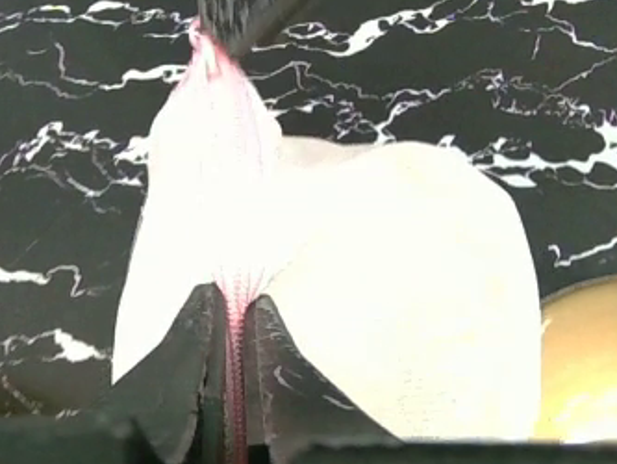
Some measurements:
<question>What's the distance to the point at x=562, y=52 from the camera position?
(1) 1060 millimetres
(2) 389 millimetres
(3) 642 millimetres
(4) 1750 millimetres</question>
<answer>2</answer>
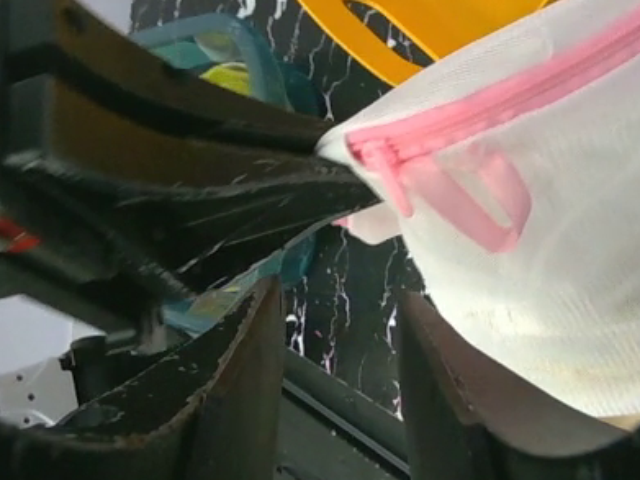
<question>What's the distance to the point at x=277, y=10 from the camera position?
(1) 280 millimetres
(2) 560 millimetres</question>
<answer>2</answer>
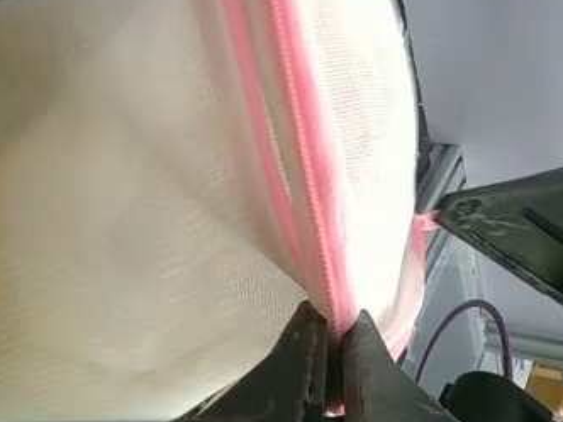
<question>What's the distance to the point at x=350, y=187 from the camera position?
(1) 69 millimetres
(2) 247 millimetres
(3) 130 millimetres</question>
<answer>3</answer>
